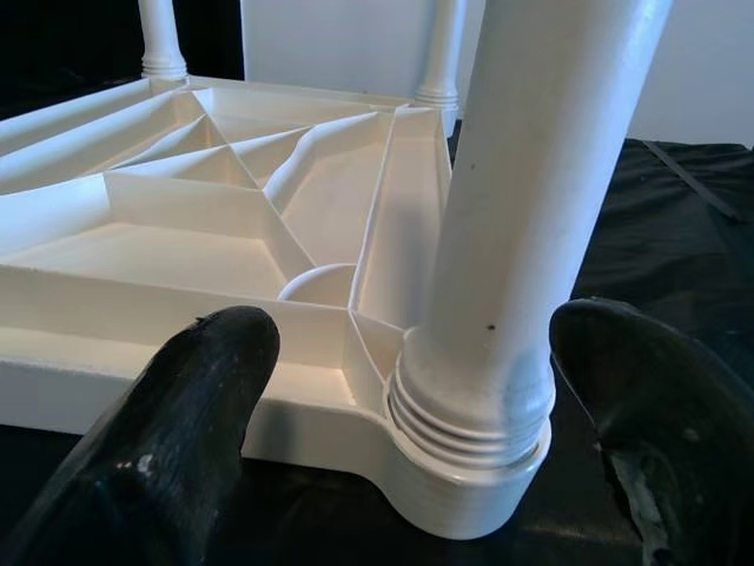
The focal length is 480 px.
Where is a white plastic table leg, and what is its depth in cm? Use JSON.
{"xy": [561, 65], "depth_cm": 9.0}
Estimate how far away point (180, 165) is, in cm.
34.1
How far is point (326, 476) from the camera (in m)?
0.175
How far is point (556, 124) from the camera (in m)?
0.095
